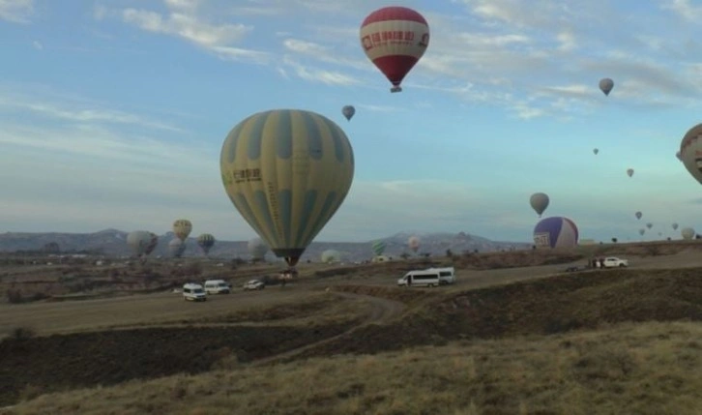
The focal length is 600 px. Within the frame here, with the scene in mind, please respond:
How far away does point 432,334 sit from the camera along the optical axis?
132 ft

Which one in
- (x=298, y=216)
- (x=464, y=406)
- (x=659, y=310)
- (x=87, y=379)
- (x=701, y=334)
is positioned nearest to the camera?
(x=464, y=406)

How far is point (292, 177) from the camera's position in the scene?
2142 inches

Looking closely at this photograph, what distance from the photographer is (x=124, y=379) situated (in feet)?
112

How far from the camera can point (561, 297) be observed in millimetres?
47531

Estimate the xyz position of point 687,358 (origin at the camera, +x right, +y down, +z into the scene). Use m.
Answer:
(12.14, 5.43, 21.69)

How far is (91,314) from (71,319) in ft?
9.64

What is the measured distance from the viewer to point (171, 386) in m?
23.6

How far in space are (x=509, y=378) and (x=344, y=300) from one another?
34.8m

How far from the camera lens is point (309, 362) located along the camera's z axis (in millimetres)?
29156

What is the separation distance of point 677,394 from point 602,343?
10.6 meters

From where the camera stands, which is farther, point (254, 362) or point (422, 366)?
point (254, 362)

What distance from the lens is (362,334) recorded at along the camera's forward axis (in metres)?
38.8

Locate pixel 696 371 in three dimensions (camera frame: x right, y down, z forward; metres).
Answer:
(11.18, 5.32, 19.48)

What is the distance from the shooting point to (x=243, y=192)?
185ft

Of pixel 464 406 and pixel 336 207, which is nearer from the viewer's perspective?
pixel 464 406

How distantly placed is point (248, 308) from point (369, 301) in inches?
437

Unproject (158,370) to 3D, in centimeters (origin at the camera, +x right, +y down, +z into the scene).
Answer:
(-1142, 962, 3566)

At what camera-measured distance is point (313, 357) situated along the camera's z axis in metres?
33.7

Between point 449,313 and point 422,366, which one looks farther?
point 449,313

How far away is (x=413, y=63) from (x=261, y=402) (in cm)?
4760

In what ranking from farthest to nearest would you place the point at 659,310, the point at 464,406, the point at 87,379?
the point at 659,310 → the point at 87,379 → the point at 464,406

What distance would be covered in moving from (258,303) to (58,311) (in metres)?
19.8
